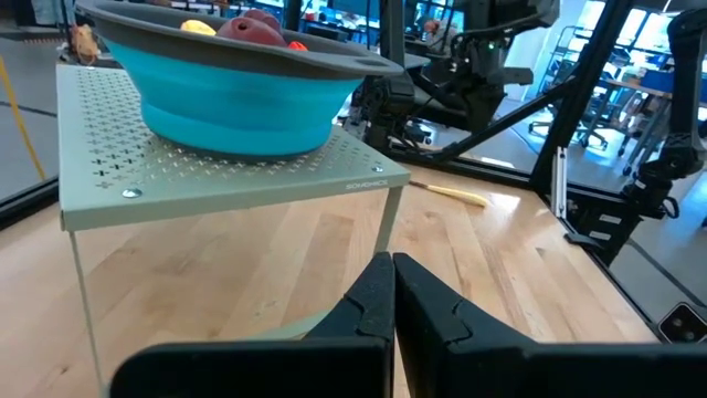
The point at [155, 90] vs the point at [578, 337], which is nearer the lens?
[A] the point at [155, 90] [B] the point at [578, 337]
A
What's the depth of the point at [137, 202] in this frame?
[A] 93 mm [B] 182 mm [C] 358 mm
B
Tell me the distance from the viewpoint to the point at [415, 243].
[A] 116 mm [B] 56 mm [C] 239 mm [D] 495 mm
D
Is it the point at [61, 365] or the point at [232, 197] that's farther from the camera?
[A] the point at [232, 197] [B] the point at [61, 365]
B
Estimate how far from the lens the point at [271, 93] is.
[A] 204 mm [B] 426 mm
A
